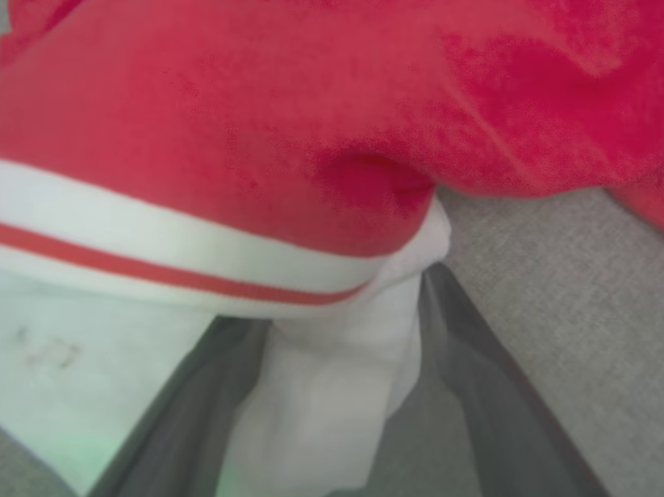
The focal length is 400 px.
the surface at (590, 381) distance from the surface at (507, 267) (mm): 36
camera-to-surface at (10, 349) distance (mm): 88
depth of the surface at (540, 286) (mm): 94
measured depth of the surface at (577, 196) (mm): 96
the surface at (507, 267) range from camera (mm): 95
